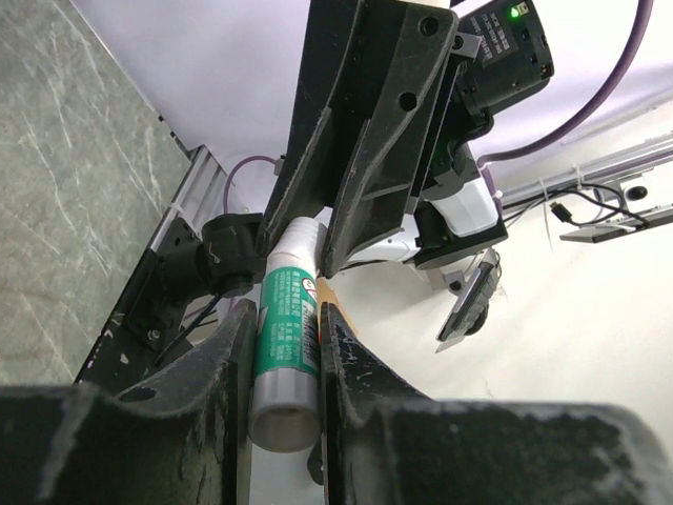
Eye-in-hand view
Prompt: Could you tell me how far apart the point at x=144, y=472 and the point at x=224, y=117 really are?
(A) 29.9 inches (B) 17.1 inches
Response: (A)

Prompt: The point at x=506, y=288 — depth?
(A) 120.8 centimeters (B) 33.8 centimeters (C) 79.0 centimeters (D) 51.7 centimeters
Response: (A)

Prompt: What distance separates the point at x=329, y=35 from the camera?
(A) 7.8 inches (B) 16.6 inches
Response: (A)

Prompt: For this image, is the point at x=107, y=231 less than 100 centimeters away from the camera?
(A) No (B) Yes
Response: (B)

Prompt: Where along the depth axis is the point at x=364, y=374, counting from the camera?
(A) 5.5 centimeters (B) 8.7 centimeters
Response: (B)

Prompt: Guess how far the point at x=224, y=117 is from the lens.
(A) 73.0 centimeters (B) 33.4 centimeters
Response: (A)

